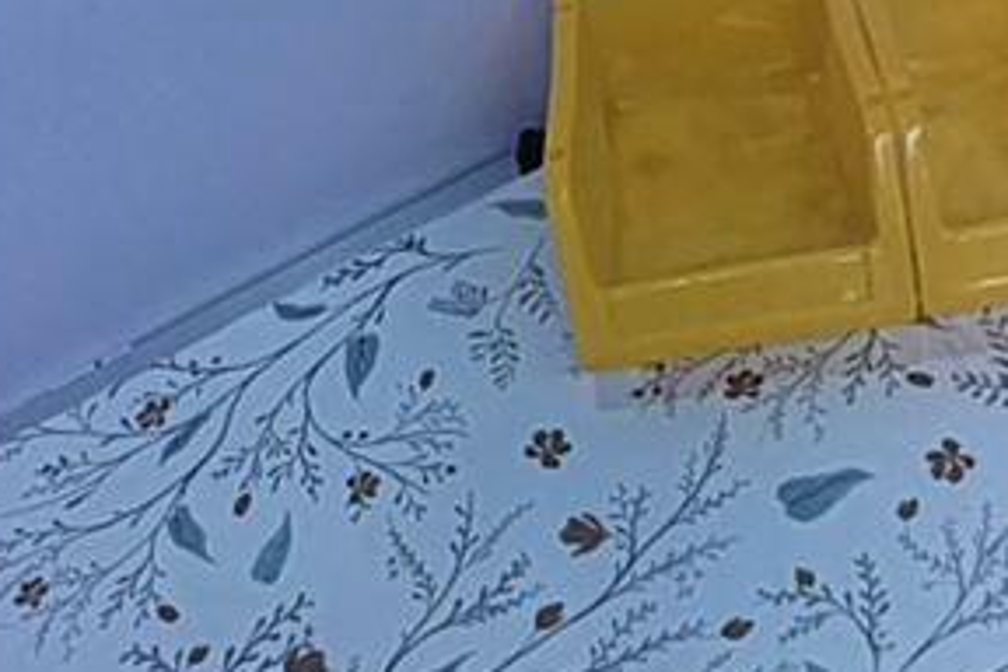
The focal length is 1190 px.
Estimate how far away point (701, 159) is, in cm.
51.4
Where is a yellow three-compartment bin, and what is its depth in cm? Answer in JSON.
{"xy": [953, 110], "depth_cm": 50.8}
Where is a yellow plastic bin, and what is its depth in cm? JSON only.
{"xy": [719, 134], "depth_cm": 52.3}
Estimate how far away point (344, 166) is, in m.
0.530
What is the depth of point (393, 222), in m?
0.535
